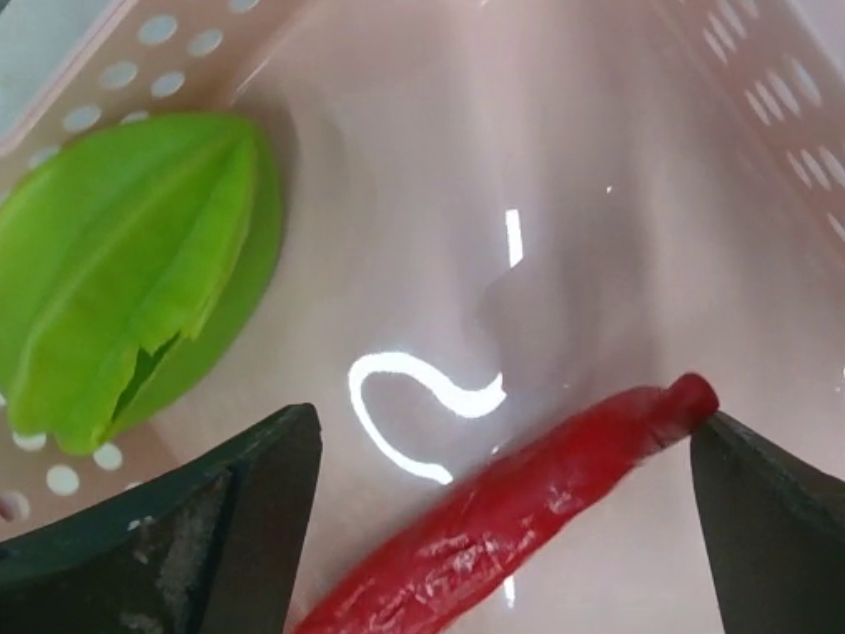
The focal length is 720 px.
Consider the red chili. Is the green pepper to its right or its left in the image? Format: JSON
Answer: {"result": "left"}
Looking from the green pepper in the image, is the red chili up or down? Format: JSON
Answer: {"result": "down"}
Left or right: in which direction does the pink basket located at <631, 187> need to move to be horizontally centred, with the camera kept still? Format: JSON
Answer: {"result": "left"}
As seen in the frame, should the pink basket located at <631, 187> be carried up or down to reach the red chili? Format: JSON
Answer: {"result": "down"}
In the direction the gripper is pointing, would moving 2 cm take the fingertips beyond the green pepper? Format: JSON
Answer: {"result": false}
